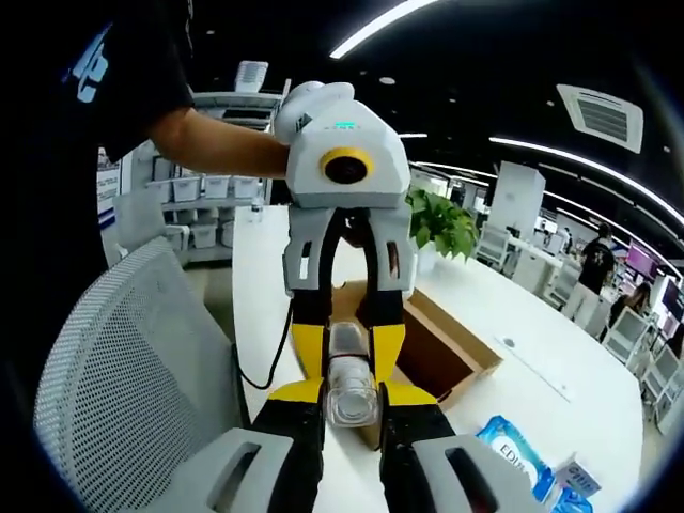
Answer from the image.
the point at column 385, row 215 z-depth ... 15 cm
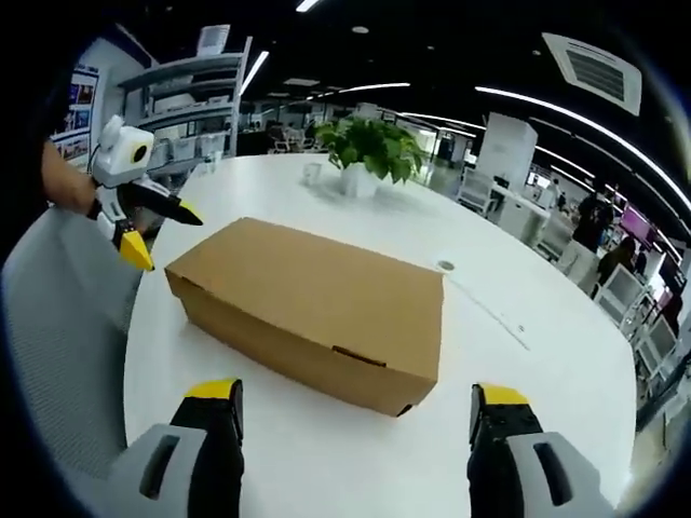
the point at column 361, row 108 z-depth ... 523 cm
